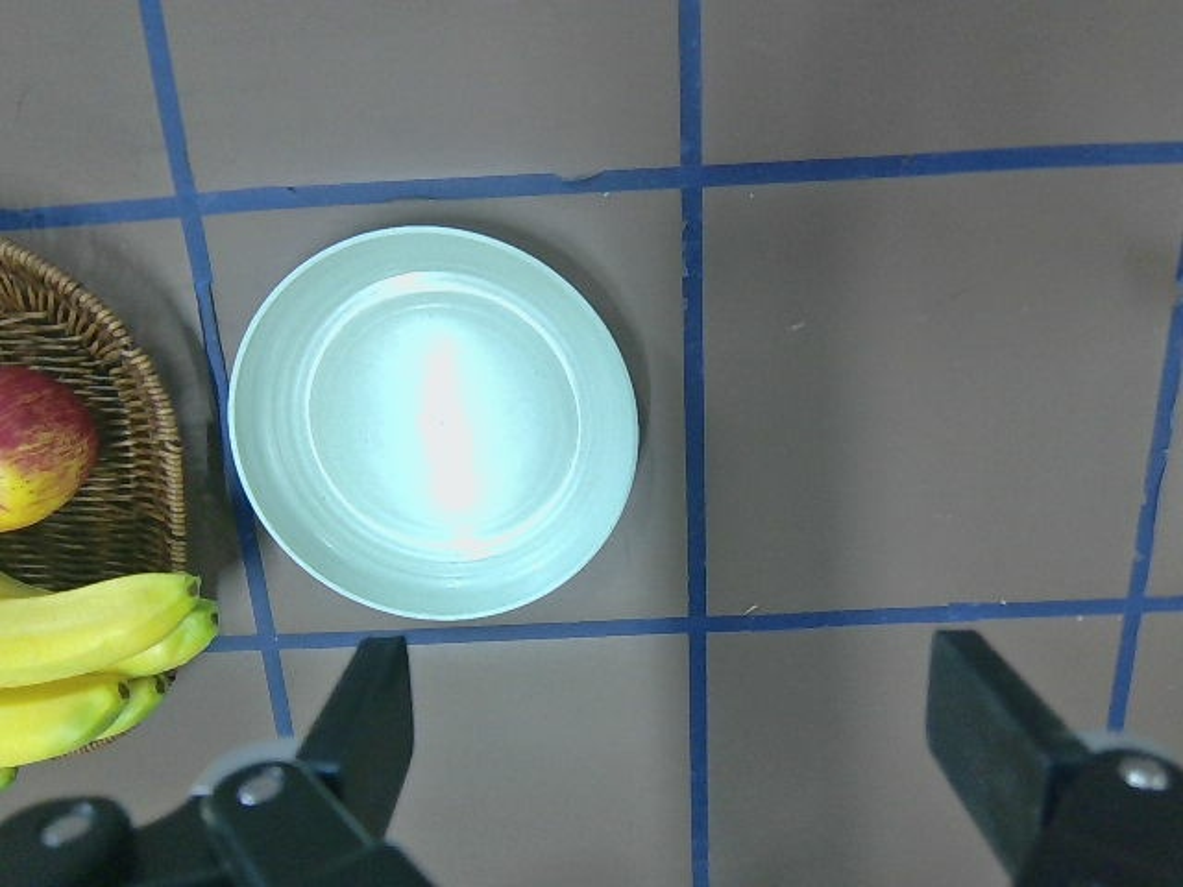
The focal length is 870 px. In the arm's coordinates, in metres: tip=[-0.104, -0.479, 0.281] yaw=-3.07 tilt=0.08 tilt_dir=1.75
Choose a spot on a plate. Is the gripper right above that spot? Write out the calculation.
Plate: pixel (433, 405)
Going straight down, the gripper lands at: (636, 358)
Error right in the picture ≈ -0.101 m
Error up in the picture ≈ -0.020 m
Picture right, in the arm's axes = (cos(yaw), sin(yaw)) = (cos(-3.07), sin(-3.07)) = (-0.997, -0.072)
Picture up, in the arm's axes = (-sin(yaw), cos(yaw)) = (0.072, -0.997)
Move = error right × picture right + error up × picture up = -0.101 × (-0.997, -0.072) + (-0.020) × (0.072, -0.997) = (0.099, 0.027) m
Goal = tip + move = (-0.104, -0.479) + (0.099, 0.027) = (-0.005, -0.452) m
Distance to move = √(0.099² + 0.027²) = 0.103 m
Lined up (within 0.02 m)? 0.103 ≥ 0.02, so no
